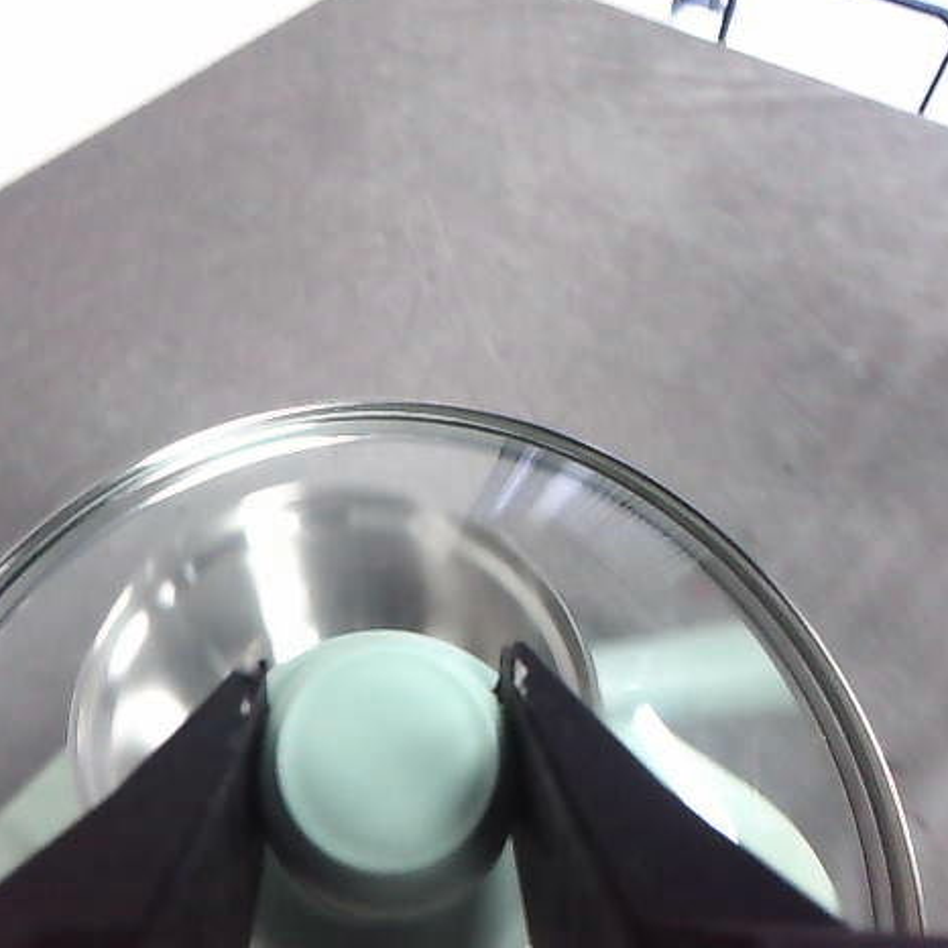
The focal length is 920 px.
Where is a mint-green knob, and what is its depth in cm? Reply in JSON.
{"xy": [381, 755], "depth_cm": 10.2}
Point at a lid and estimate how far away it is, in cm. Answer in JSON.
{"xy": [277, 531], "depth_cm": 16.7}
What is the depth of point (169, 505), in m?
0.164
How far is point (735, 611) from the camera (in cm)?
16.0
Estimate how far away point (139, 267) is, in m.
0.590
